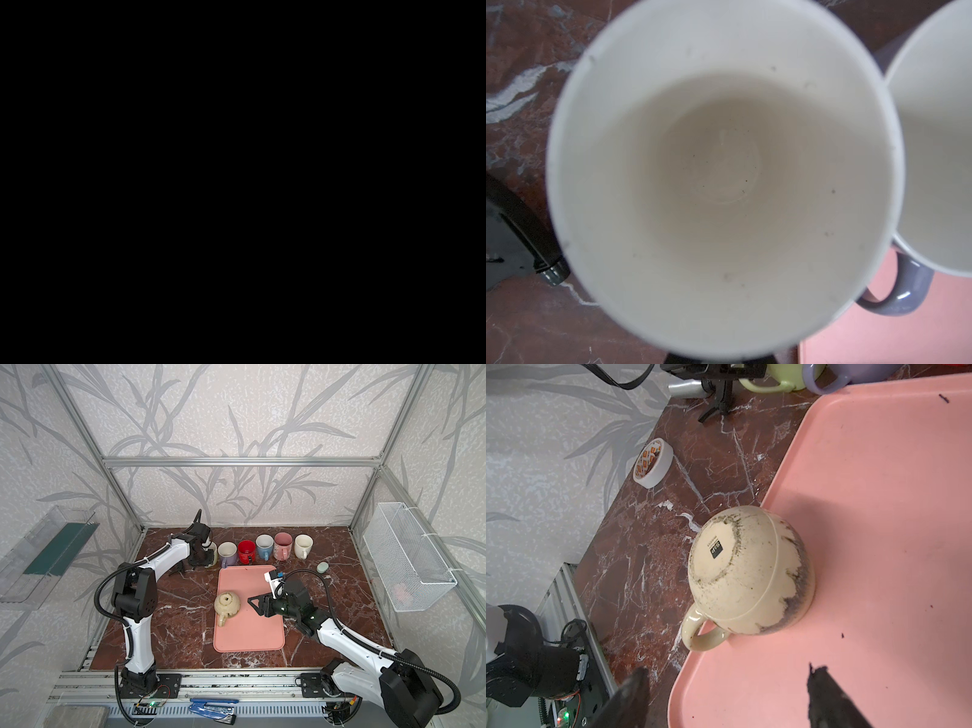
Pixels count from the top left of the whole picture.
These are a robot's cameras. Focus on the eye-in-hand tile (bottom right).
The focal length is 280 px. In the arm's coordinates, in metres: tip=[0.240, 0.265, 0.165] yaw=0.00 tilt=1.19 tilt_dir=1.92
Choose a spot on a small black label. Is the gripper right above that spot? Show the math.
Small black label: at (716, 550)
Where the gripper would land: (864, 699)
Error right in the picture ≈ -0.058 m
Error up in the picture ≈ 0.091 m
Picture right, in the arm's axes = (cos(yaw), sin(yaw)) = (cos(0.00), sin(0.00)) = (1.000, 0.000)
Picture up, in the arm's axes = (-sin(yaw), cos(yaw)) = (0.000, 1.000)
Move = error right × picture right + error up × picture up = -0.058 × (1.000, 0.000) + 0.091 × (0.000, 1.000) = (-0.058, 0.091) m
Target = tip + move = (0.240, 0.265) + (-0.058, 0.091) = (0.182, 0.356) m
Length of the move = √((-0.058)² + 0.091²) = 0.108 m
Lined up (within 0.02 m)? 0.108 ≥ 0.02, so no
